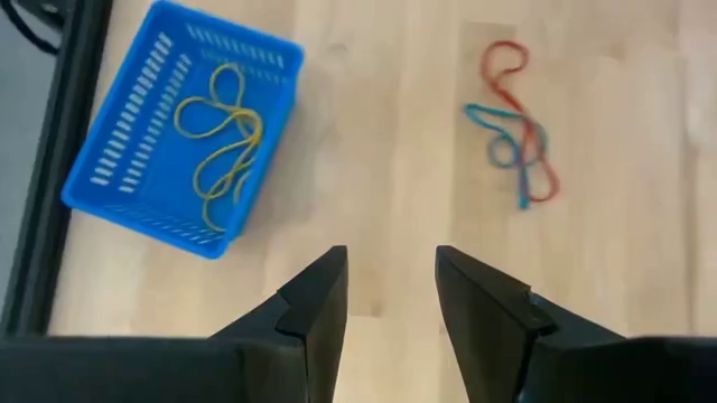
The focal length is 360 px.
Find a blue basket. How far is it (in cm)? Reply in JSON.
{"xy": [128, 185], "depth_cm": 27.2}
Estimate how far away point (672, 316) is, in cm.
27.6
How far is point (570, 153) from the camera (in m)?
0.29
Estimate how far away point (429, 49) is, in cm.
30.5
